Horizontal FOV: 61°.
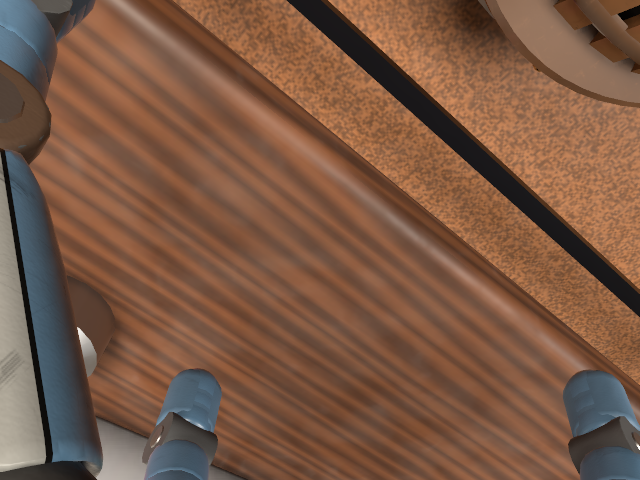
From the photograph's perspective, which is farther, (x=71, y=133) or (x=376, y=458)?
(x=376, y=458)

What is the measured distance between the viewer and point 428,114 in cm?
78.6

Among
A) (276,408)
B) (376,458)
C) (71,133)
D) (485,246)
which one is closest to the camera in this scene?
(71,133)

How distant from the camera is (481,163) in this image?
0.826 meters

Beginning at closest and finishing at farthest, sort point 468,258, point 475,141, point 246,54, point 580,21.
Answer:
point 468,258, point 580,21, point 475,141, point 246,54

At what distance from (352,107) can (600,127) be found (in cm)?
47.8

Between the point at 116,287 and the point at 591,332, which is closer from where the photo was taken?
the point at 116,287

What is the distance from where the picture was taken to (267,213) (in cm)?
29.5

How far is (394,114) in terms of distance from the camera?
1052mm

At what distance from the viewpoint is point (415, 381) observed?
1.199 ft

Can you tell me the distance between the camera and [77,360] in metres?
0.066

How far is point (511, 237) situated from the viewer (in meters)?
1.198

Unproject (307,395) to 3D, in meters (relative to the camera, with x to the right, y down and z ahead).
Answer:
(-0.009, 0.110, 0.382)

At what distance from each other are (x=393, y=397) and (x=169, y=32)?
271mm

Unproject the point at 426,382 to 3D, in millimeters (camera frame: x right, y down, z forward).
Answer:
(72, 97, 365)

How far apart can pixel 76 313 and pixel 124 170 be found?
0.314ft

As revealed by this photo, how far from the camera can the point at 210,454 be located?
0.637ft

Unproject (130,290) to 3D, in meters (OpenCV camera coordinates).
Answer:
(-0.118, 0.031, 0.336)

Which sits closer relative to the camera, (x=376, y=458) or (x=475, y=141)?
(x=376, y=458)

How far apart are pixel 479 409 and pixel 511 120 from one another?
2.604 ft

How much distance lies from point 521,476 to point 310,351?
20.8 centimetres

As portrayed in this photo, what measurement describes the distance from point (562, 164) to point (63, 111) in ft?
3.377

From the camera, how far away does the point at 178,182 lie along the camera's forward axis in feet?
0.942
